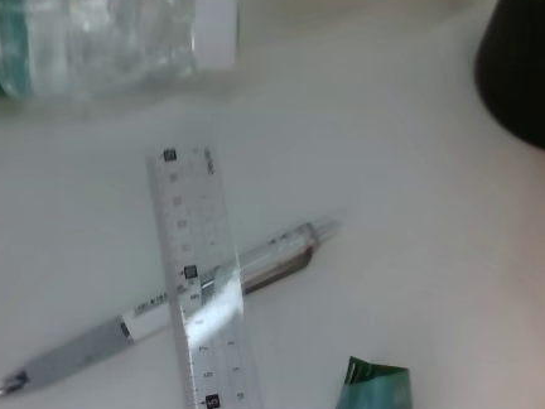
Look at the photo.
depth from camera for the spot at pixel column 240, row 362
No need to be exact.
288 millimeters
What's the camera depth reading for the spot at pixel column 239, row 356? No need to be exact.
289 millimeters
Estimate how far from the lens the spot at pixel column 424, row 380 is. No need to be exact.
287 millimeters
